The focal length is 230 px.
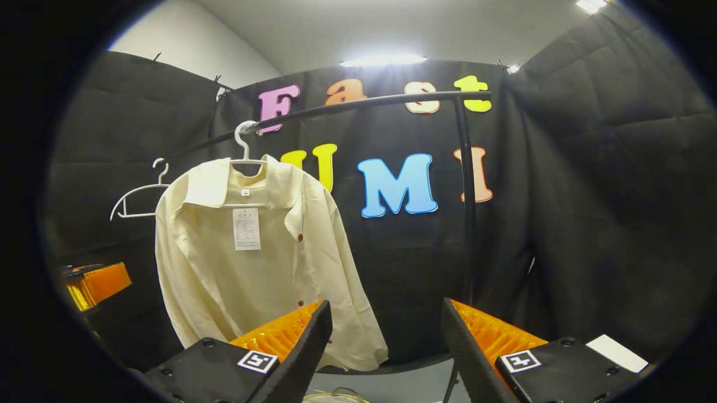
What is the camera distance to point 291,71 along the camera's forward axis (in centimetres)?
237.8

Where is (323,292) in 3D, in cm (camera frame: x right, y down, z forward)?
(-8.3, 22.7, 46.4)

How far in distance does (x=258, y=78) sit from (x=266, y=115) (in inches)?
61.24

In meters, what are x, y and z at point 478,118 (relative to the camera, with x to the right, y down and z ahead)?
(0.587, -0.488, 0.965)

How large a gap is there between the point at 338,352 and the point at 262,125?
2.016 feet

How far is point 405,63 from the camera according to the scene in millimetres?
1067

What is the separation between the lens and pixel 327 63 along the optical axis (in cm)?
225.6

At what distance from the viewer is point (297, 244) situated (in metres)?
0.435

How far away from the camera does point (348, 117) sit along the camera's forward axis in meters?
1.078

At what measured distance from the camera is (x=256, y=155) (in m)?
1.151

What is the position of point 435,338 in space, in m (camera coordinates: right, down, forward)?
(0.393, 0.857, 0.988)

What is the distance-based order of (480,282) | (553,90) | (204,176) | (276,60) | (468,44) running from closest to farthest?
(204,176)
(553,90)
(480,282)
(468,44)
(276,60)

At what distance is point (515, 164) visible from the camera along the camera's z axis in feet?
2.890

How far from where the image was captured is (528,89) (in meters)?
0.745

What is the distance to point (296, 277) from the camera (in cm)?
44.7

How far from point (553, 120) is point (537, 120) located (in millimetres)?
120

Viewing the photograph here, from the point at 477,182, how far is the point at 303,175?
0.823 metres

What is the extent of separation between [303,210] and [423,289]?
2.657ft

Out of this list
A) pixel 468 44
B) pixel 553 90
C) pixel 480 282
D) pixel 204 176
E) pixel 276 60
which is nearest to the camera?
pixel 204 176

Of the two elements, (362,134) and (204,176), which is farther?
(362,134)

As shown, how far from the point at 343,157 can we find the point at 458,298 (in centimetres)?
97.4

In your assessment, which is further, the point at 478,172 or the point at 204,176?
the point at 478,172

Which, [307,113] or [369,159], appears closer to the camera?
[307,113]
